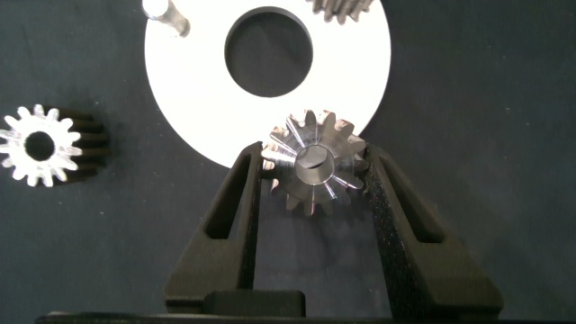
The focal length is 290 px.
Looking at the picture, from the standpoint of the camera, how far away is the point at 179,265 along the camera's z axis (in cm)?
6.9

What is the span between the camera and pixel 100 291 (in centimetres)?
17.7

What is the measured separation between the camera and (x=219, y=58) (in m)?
0.163

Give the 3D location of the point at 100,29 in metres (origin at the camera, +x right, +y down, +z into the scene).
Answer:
(-0.109, -0.077, 0.167)

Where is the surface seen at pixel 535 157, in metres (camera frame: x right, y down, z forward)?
(0.156, -0.003, 0.183)

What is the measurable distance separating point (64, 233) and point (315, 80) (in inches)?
6.90

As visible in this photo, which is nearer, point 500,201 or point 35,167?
point 35,167

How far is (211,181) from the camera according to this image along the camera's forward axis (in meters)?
0.175

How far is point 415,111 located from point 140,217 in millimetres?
178

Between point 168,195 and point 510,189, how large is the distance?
213mm

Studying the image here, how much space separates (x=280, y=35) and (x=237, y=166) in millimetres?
103

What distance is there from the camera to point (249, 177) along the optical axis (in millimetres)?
97

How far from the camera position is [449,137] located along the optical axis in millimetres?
180

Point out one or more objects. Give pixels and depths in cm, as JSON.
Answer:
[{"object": "white carrier disc", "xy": [180, 99], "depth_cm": 16.3}]

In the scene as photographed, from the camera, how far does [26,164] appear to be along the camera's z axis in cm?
14.7

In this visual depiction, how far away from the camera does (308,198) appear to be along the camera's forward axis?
0.374 feet

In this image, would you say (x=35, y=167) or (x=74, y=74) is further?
(x=74, y=74)

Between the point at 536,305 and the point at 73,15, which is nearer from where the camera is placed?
the point at 73,15
